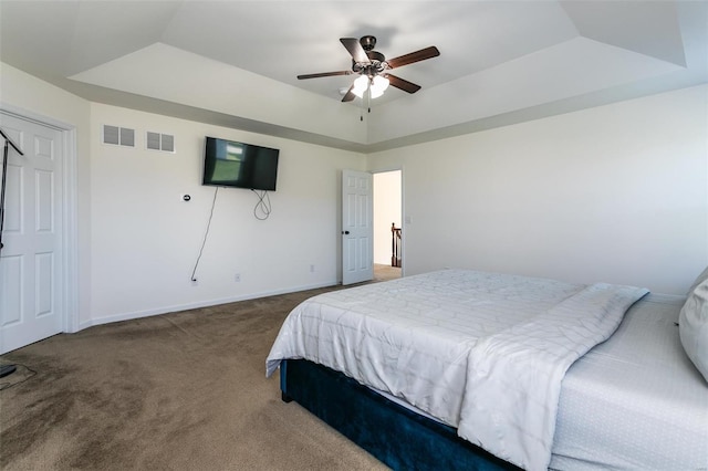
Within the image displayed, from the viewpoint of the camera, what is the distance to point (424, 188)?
5.23 meters

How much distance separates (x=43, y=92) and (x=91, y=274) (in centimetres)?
180

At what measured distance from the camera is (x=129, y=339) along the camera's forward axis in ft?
10.2

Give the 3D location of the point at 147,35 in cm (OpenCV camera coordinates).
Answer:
(-188, -181, 302)

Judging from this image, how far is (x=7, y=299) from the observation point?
2818 mm

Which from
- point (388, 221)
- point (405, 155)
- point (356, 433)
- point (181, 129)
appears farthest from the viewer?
point (388, 221)

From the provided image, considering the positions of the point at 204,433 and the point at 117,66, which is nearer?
the point at 204,433

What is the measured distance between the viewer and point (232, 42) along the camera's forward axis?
10.7 feet

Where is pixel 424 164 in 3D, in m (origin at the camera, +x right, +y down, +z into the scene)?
(1.11, -1.12, 5.23)

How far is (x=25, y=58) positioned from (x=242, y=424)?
10.7 feet

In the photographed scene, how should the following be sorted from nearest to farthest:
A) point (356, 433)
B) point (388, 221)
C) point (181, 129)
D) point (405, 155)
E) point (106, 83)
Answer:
point (356, 433) < point (106, 83) < point (181, 129) < point (405, 155) < point (388, 221)

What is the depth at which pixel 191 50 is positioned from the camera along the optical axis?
344 cm

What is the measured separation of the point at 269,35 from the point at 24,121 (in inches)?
88.9

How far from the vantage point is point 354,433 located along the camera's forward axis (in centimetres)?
164

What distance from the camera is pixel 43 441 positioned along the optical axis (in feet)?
5.52

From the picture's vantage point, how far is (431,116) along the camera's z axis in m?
4.46

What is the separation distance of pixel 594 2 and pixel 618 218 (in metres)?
2.12

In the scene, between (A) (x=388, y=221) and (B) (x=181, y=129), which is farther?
(A) (x=388, y=221)

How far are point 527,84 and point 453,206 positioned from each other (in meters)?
1.82

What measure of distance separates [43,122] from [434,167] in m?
4.55

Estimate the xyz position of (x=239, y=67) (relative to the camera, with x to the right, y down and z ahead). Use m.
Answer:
(-1.33, -1.94, 3.85)

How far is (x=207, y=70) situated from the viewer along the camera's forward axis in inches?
144

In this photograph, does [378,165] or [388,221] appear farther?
[388,221]
